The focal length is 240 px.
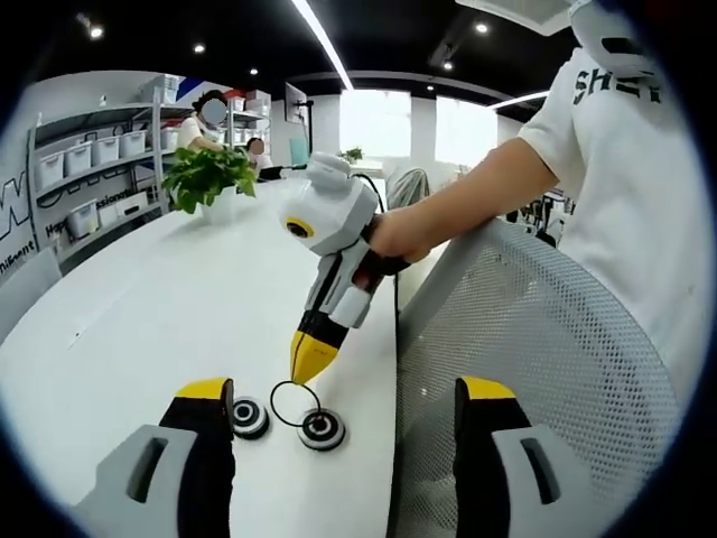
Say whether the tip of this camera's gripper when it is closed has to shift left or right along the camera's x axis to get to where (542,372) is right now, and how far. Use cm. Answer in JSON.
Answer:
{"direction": "right", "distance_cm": 13.9}

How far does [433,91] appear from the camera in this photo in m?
4.144

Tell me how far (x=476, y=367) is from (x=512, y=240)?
13.0 centimetres

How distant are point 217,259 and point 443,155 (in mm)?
5904

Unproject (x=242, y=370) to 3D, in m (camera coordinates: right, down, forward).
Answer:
(-0.132, 0.115, 0.243)

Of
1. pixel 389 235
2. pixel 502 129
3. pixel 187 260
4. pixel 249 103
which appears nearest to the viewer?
pixel 389 235

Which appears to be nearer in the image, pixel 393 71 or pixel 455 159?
pixel 393 71

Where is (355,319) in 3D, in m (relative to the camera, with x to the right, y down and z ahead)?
(0.002, 0.037, 0.185)

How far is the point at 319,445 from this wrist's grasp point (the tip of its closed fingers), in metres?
0.103

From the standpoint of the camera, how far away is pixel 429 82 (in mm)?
3861

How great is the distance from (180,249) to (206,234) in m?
0.116

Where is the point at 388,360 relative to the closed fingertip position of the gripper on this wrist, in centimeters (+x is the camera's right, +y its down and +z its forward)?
(3.9, 4.7, 15.7)

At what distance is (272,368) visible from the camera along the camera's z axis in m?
0.253

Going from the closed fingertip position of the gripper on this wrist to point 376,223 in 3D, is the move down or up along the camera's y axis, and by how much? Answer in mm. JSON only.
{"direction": "up", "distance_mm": 105}

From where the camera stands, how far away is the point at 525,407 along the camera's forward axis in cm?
12.2

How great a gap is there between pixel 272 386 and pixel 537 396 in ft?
0.832

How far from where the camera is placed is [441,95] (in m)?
4.166

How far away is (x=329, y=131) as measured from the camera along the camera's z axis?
5.034 meters

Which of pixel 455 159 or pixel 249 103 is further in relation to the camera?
pixel 455 159

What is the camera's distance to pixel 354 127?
4944 millimetres

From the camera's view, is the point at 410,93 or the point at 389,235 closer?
the point at 389,235

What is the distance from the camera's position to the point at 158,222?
852mm

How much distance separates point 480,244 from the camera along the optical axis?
24.5cm

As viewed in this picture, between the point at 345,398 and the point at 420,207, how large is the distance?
211 mm

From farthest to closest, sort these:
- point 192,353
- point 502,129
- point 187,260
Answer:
1. point 502,129
2. point 187,260
3. point 192,353

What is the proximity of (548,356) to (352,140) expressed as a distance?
5958 mm

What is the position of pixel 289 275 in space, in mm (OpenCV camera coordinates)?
(-123, 3, 445)
